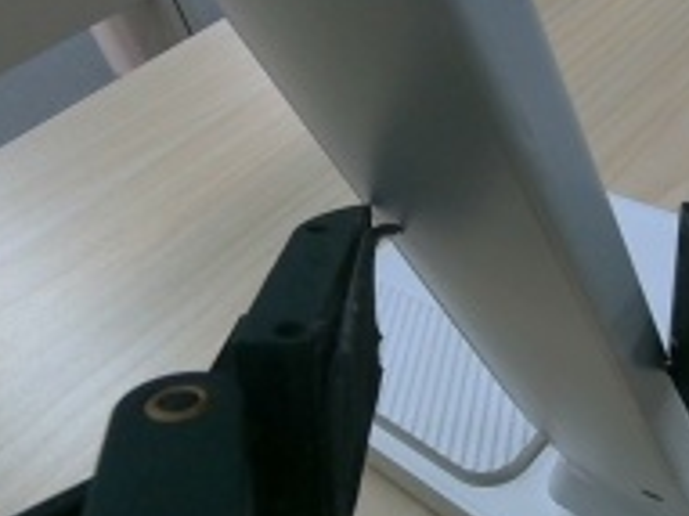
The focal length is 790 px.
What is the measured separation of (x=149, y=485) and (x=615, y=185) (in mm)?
254

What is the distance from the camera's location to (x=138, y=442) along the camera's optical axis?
2.79 inches

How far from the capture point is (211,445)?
2.75 inches

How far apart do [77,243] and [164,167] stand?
0.057m

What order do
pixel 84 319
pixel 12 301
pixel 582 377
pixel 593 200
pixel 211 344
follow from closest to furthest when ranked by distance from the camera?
pixel 593 200 → pixel 582 377 → pixel 211 344 → pixel 84 319 → pixel 12 301

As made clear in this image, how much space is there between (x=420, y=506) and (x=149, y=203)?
223 millimetres

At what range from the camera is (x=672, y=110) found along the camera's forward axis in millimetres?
308

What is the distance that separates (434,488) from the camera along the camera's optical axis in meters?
0.200

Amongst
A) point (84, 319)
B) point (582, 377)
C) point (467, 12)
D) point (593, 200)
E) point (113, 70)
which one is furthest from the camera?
point (113, 70)

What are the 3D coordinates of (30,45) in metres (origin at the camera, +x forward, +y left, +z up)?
(1.611, 0.603, 0.418)

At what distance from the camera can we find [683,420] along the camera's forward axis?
127 mm

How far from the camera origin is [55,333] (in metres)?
0.330

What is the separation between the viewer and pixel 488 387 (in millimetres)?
209

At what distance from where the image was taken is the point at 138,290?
0.335 metres

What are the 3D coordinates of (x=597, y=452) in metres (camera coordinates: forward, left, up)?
(0.153, -0.051, -0.039)

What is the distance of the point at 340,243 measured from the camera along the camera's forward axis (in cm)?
9.6

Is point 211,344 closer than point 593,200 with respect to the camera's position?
No

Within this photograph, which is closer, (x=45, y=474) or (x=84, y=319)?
(x=45, y=474)

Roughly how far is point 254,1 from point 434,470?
0.138 m

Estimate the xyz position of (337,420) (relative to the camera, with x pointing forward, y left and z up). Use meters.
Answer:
(0.083, 0.000, -0.017)

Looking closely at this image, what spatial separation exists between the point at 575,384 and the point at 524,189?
5.2 cm

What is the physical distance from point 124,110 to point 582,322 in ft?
1.343

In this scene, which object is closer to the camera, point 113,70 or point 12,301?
point 12,301
